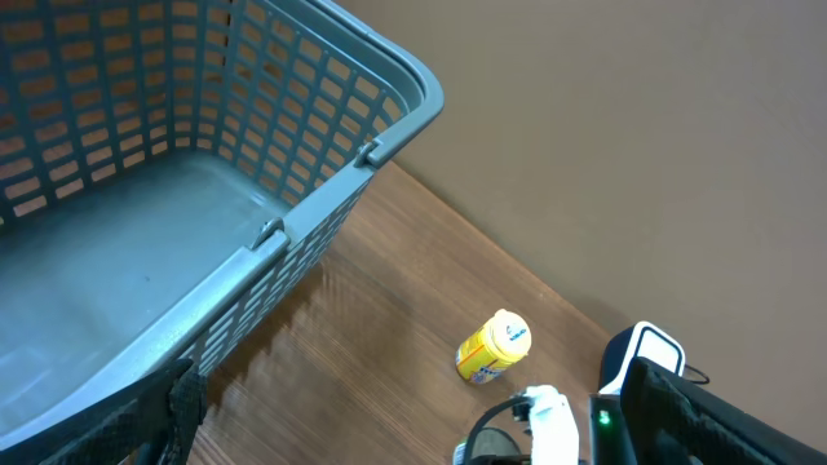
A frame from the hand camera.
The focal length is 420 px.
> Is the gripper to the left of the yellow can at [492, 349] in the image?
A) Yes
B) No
A
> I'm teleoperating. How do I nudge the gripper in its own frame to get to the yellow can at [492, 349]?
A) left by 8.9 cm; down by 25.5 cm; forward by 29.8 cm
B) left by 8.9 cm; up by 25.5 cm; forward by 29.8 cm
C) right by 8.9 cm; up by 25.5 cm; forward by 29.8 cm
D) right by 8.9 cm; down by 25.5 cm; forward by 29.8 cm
D
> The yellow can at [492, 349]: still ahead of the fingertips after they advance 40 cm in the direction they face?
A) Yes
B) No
B
